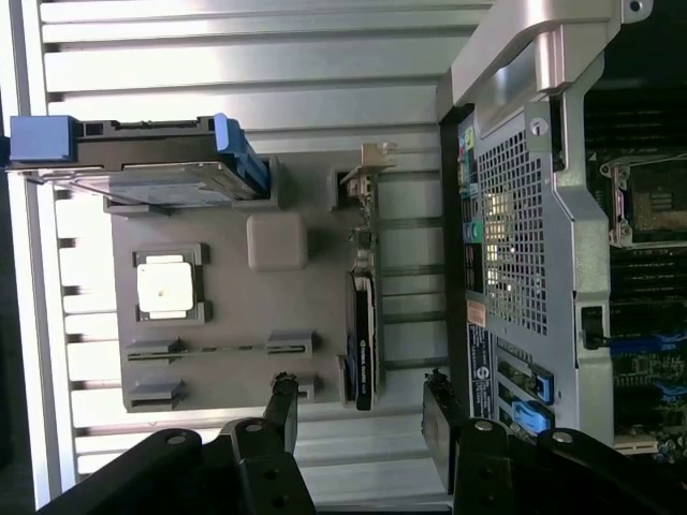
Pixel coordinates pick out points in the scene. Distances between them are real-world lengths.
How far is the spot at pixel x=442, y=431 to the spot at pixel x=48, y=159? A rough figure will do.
20 centimeters

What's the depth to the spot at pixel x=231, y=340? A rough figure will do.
35 centimeters

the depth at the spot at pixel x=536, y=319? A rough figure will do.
23 centimeters

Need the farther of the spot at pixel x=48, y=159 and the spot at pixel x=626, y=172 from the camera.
the spot at pixel x=626, y=172

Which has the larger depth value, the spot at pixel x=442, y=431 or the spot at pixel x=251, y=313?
the spot at pixel x=251, y=313

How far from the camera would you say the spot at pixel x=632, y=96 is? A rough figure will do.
34 centimeters

